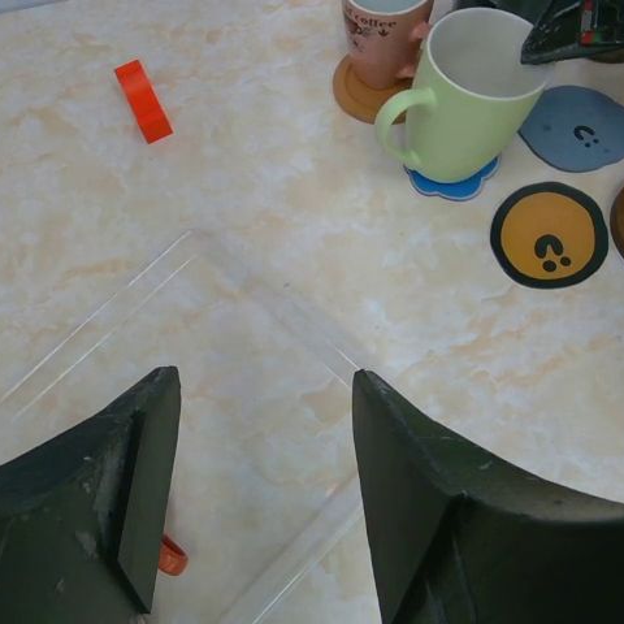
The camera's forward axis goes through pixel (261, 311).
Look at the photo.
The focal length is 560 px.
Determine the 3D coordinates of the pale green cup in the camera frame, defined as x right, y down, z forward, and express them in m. (0.130, -0.132, 0.344)
